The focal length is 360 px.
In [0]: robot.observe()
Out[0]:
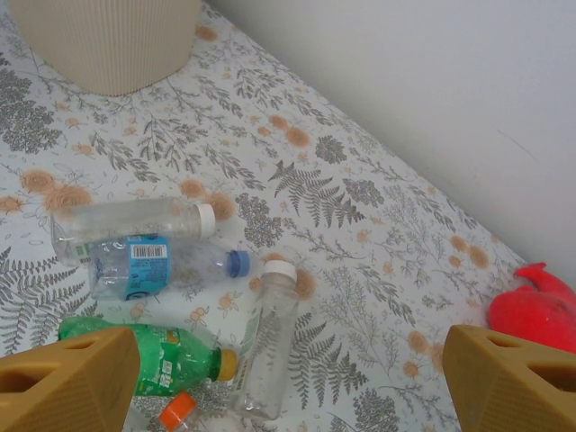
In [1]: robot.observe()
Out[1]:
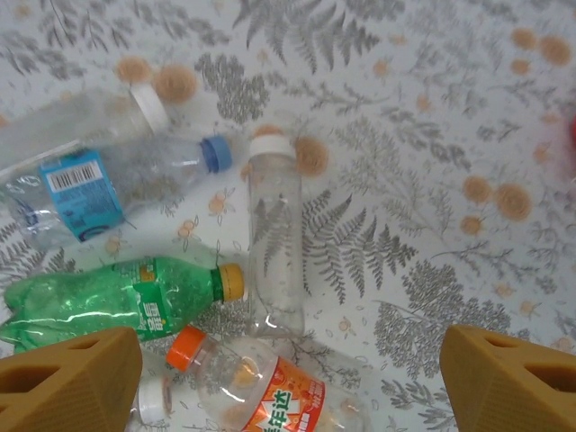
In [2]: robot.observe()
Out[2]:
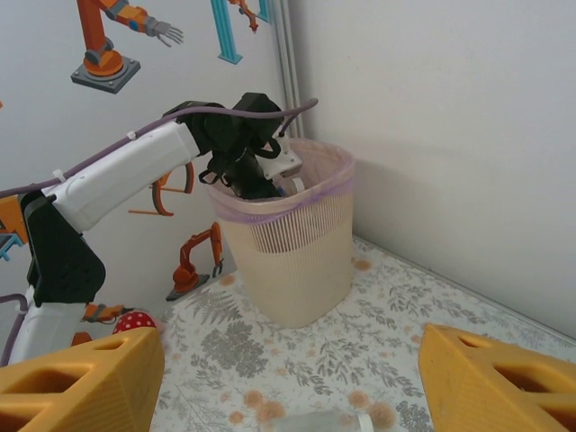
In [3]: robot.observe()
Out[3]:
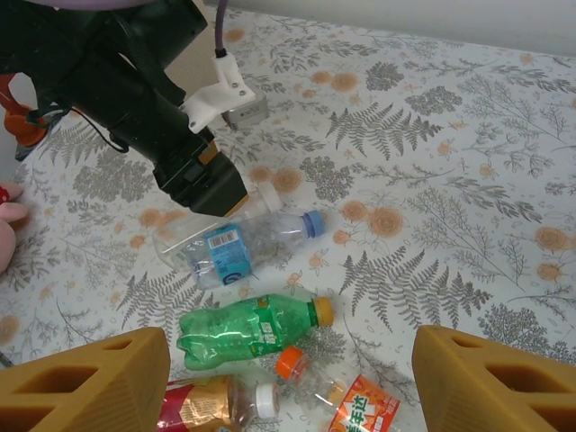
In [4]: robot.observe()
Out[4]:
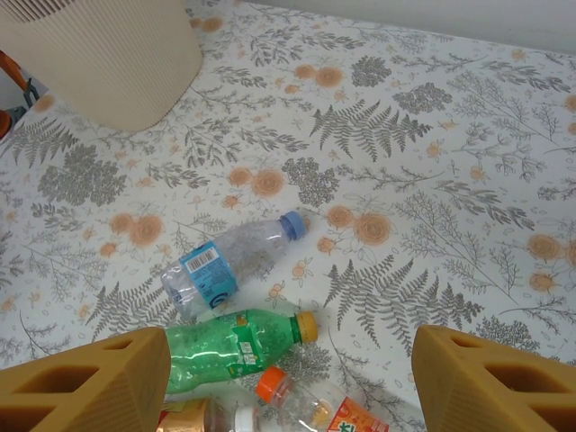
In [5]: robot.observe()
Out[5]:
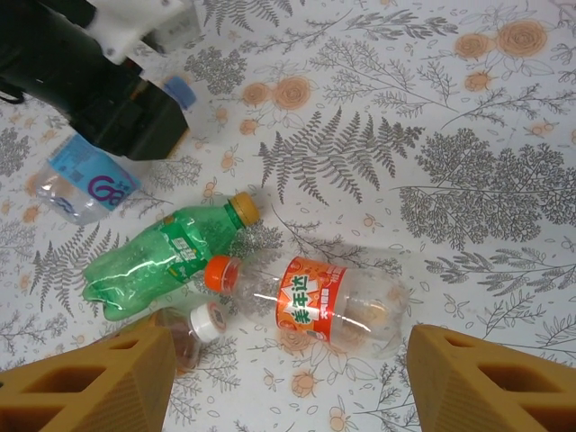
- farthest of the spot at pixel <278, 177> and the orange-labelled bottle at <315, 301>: the spot at pixel <278, 177>
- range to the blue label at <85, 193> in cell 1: 24.0 cm
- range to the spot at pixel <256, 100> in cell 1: 34.9 cm
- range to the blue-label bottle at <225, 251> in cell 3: 38.2 cm
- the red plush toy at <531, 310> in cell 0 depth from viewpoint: 45.9 cm
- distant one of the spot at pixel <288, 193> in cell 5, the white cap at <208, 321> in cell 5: the spot at pixel <288, 193> in cell 5
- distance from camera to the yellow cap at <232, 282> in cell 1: 27.8 cm
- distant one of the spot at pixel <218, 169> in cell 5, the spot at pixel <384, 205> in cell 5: the spot at pixel <218, 169> in cell 5
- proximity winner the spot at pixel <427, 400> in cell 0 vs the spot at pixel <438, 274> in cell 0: the spot at pixel <427, 400> in cell 0
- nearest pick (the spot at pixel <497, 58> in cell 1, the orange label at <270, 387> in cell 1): the orange label at <270, 387> in cell 1
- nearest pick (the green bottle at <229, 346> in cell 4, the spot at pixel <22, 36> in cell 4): the green bottle at <229, 346> in cell 4
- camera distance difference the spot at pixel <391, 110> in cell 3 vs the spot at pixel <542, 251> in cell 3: 13.2 cm
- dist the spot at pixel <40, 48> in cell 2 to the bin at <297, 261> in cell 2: 56.0 cm
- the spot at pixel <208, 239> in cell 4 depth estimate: 44.5 cm
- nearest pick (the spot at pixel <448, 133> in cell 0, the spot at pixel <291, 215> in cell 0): the spot at pixel <291, 215> in cell 0
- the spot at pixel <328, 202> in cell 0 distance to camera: 53.5 cm
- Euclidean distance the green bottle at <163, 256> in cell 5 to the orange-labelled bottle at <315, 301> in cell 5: 13.4 cm
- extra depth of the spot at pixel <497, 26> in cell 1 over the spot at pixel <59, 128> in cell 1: 14.5 cm
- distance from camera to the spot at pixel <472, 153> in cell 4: 42.8 cm
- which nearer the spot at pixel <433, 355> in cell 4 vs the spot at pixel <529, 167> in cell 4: the spot at pixel <433, 355> in cell 4
